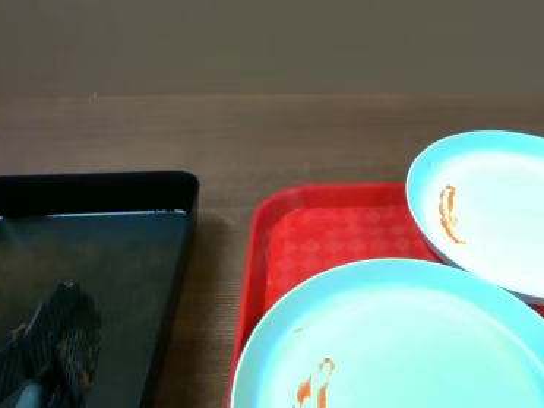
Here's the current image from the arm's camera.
Input: Which is the shorter reach from the fingertips, the tray at <303, 233> or the back plate at <531, 211>? Answer in a sentence.
Output: Given the tray at <303, 233> and the back plate at <531, 211>, the closer one to the gripper is the tray.
